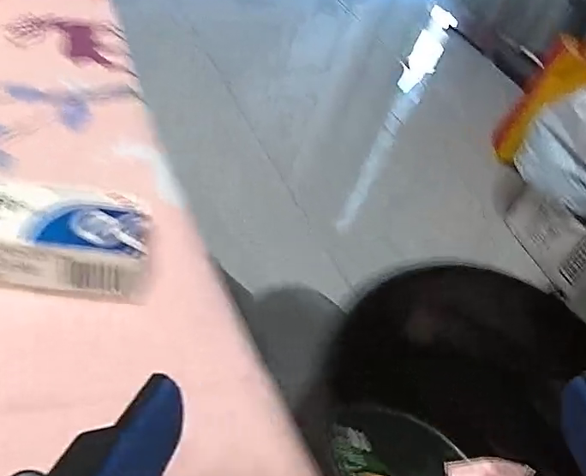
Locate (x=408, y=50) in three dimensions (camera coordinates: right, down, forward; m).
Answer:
(0.354, -0.598, 1.574)

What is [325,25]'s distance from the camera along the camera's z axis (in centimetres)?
152.7

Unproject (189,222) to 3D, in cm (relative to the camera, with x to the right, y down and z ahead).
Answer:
(-5.8, -0.9, 29.2)

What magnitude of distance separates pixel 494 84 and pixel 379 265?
1.049 metres

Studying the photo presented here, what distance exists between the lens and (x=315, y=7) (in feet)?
5.274

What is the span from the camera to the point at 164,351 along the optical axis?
234 mm

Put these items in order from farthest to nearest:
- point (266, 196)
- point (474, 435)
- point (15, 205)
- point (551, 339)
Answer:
1. point (266, 196)
2. point (474, 435)
3. point (551, 339)
4. point (15, 205)

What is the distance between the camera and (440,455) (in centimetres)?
41.5

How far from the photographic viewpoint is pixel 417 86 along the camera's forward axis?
55.98 inches

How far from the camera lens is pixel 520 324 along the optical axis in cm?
33.1

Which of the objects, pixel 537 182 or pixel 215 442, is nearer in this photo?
pixel 215 442

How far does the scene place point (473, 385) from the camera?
37.8 cm

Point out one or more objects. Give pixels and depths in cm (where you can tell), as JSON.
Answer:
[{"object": "black bin", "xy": [383, 322]}, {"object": "white-and-blue box", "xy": [23, 245], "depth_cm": 22.4}]

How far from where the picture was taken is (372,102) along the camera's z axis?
1279mm

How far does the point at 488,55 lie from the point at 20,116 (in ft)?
6.002

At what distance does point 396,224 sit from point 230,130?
1.242 ft

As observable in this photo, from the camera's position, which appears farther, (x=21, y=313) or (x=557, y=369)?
(x=557, y=369)

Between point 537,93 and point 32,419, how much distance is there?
1.241 metres
